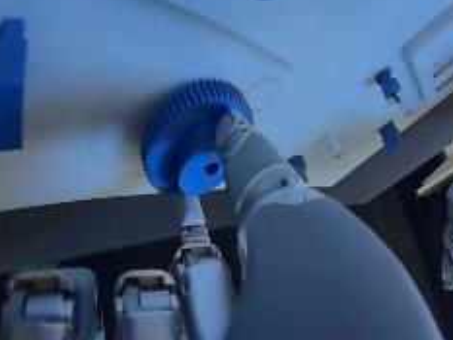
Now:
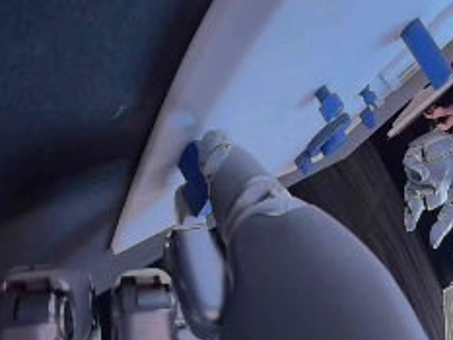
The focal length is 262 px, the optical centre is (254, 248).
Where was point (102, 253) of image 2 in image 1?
out of view
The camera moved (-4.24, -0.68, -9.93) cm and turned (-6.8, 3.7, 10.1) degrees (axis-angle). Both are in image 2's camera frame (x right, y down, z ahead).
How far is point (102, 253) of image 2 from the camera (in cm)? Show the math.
Match in image 1: out of view, so can't triangulate
Depth by eye ≈ 16.8 cm
